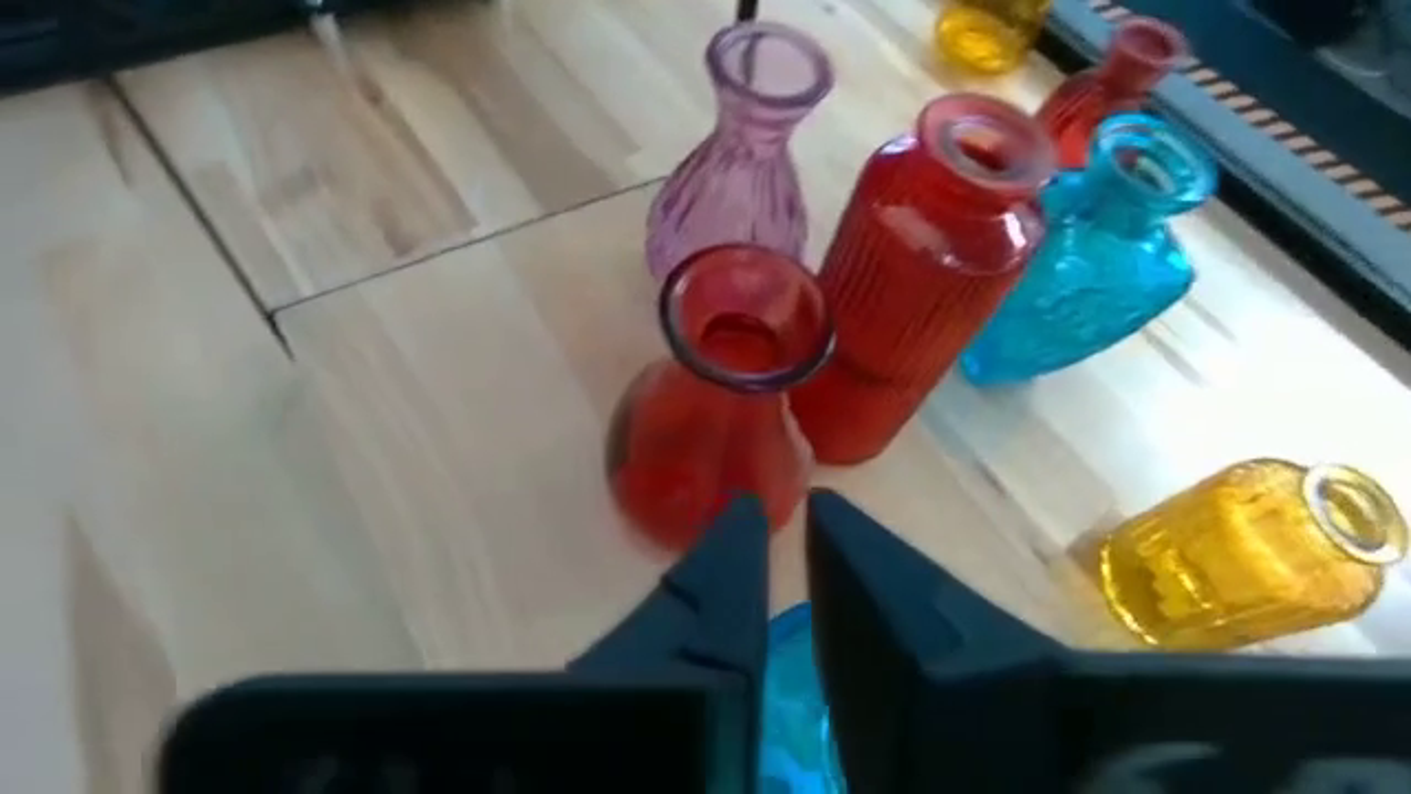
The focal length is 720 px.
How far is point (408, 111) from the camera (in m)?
0.387
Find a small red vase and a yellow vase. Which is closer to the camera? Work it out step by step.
Small red vase: at (1105, 91), depth ≈ 34.7 cm
Yellow vase: at (1246, 563), depth ≈ 24.6 cm
Depths: 24.6 < 34.7
Closer to the camera: yellow vase
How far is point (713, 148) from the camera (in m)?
0.230
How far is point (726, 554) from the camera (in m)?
0.080
